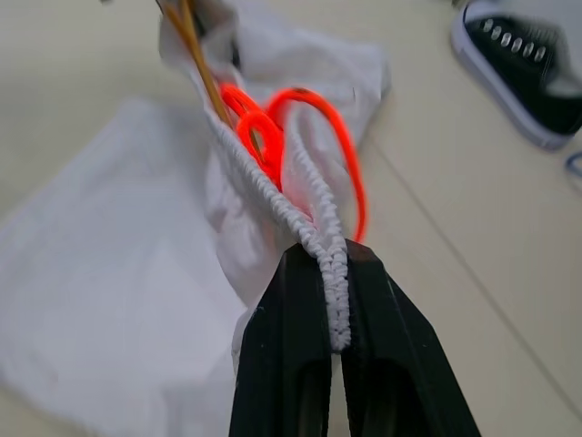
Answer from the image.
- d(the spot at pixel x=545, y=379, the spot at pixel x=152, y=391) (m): 0.28
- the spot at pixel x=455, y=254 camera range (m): 0.31
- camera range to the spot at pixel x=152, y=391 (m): 0.21
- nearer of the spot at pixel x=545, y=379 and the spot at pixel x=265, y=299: spot at pixel x=265, y=299
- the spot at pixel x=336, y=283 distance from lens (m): 0.07
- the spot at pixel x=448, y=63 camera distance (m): 0.48
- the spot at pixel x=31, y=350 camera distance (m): 0.21
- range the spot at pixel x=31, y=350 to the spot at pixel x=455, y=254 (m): 0.31
